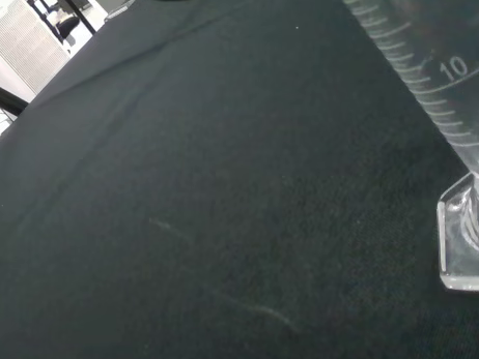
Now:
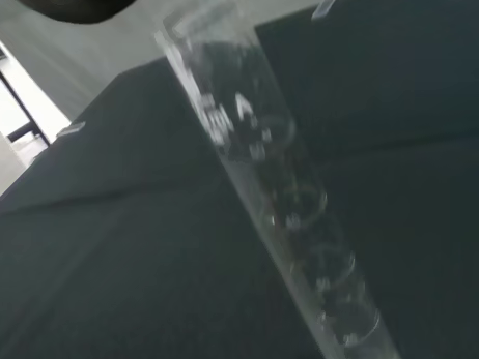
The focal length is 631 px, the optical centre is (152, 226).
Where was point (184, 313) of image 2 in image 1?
[227, 147]
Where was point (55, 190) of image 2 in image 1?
[96, 68]
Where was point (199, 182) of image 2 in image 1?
[258, 6]
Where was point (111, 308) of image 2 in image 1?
[139, 163]
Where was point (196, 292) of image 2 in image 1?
[245, 119]
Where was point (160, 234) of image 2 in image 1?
[205, 72]
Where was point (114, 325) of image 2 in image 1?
[140, 180]
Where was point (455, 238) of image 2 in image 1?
out of view
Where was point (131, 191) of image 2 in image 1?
[176, 42]
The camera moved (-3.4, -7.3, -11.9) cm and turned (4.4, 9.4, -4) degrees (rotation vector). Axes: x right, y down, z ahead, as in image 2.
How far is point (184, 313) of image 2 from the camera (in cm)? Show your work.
Match in image 1: (227, 147)
Lens distortion: small
Corrected for the turn = (227, 147) rotated by (-4.4, -9.4, 4) degrees = (127, 198)
Shift in y = 198 − 313 = -115 px
Pixels from centre = 198 − 226 = -28 px
Depth = (focal length × move down − pixels from centre × move ahead) ÷ shift = (631 × (-7.3) − (-28) × (-11.9)) ÷ (-115) = (-4606.3 − 333.2) ÷ (-115) = -4939.5 ÷ (-115) = 43.0 cm
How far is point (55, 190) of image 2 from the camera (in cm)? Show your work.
Match in image 1: (96, 68)
Lens distortion: small
Corrected for the turn = (96, 68) rotated by (-4.4, -9.4, 4) degrees = (1, 108)
Shift in y = 108 − 190 = -82 px
Pixels from centre = 108 − 226 = -118 px
Depth = (focal length × move down − pixels from centre × move ahead) ÷ shift = (631 × (-7.3) − (-118) × (-11.9)) ÷ (-82) = (-4606.3 − 1404.2) ÷ (-82) = -6010.5 ÷ (-82) = 73.3 cm
